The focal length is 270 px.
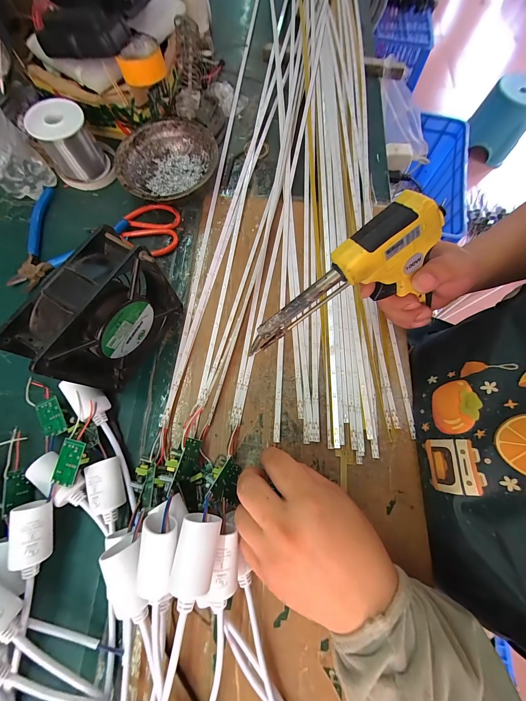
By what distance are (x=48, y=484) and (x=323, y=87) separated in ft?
2.019

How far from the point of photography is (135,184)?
1.176 feet

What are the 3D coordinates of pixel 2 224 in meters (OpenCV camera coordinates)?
(-0.337, -0.164, 0.358)

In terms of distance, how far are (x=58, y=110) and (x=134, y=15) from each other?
15.9 centimetres

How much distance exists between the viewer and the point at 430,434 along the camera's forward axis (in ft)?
0.832

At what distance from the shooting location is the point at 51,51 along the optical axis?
0.330 m

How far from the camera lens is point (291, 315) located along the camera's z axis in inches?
9.07

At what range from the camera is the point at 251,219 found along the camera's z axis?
35.6cm

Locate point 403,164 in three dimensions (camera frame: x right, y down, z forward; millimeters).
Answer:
(255, -338, 475)

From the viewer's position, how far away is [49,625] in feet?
0.765

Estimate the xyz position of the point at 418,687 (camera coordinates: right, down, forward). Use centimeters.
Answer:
(8.8, 19.0, 15.4)

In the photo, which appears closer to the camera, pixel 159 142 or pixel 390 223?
pixel 390 223

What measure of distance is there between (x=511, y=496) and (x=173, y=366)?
316 mm

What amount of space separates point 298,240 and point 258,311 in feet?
0.372

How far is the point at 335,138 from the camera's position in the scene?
386 mm

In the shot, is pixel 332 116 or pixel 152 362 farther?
pixel 332 116

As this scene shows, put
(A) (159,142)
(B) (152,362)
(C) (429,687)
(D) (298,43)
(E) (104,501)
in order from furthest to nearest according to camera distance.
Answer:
(D) (298,43) → (A) (159,142) → (B) (152,362) → (E) (104,501) → (C) (429,687)

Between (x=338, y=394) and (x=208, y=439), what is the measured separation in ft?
0.467

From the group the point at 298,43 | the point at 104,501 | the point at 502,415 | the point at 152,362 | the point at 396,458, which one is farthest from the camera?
the point at 298,43

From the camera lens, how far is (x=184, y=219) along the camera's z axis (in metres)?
0.362

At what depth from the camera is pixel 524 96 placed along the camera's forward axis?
1.270m

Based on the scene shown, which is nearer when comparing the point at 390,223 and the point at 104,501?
the point at 390,223

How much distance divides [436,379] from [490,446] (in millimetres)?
79
